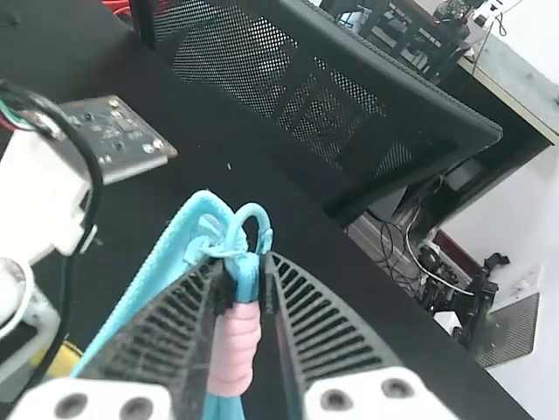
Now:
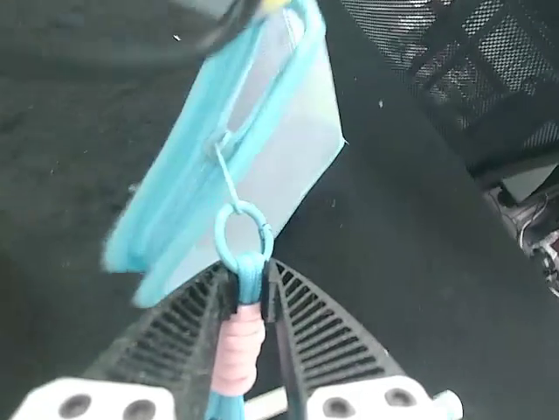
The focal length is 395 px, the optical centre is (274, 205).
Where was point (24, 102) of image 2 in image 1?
out of view
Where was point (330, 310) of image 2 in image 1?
on the gripper
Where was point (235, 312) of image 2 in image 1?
moved
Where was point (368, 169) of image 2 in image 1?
hidden
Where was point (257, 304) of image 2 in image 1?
moved
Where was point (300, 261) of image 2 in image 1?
hidden
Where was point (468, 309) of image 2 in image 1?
hidden
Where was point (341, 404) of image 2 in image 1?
on the gripper
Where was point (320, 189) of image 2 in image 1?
hidden
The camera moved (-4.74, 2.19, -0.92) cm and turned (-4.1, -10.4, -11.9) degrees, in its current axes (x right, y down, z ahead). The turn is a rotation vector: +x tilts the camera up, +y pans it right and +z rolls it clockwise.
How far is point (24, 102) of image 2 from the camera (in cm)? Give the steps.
Same point in image 1: out of view, so can't triangulate
Depth by eye ≈ 31.8 cm
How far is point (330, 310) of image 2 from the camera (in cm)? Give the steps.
Same point in image 1: it moves with the camera, so can't triangulate
Depth by eye ≈ 10.5 cm
